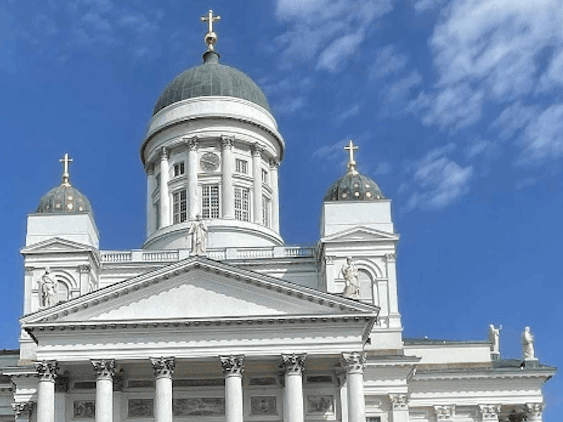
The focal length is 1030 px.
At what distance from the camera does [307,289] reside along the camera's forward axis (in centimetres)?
3903

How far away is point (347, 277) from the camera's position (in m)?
41.1

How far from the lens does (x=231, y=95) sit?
182 ft

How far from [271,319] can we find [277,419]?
545cm

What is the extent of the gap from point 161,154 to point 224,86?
501 cm

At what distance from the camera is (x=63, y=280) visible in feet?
161

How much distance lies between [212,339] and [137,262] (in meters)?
12.5

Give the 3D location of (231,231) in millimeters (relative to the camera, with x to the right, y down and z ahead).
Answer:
(-2544, 1040, 51831)

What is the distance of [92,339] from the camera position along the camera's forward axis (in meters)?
39.2

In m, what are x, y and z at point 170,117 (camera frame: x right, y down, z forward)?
(-5.96, -5.01, 55.36)

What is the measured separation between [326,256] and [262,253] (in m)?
3.28

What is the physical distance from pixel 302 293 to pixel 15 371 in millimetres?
13951

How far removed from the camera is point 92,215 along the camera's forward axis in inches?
2045

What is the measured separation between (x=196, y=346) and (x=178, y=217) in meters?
16.0

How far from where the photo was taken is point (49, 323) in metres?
39.0

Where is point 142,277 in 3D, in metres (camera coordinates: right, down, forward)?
(-5.33, 2.57, 39.29)

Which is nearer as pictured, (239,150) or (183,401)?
(183,401)

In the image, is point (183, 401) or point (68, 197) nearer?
point (183, 401)

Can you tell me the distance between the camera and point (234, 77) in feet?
187

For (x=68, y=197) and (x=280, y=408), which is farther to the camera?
(x=68, y=197)

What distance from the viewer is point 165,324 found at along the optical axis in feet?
128
